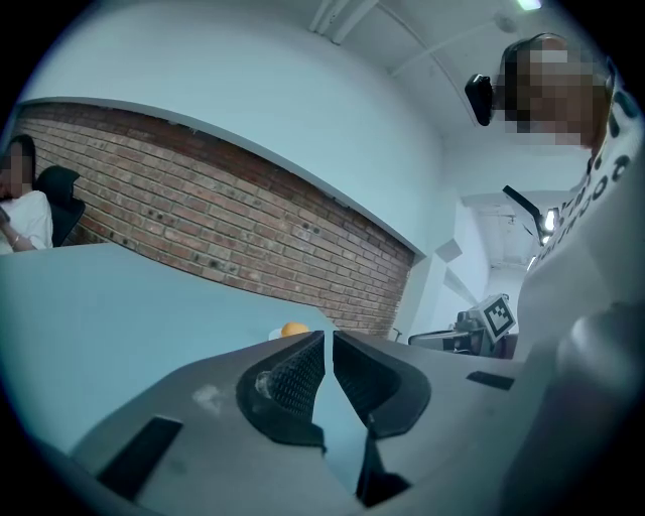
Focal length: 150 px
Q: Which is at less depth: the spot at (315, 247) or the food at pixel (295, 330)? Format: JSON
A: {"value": "food at pixel (295, 330)"}
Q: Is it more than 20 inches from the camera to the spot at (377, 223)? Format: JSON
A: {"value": true}
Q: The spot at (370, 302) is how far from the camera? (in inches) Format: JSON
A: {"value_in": 44.8}
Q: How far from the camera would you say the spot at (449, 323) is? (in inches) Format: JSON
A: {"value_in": 88.9}
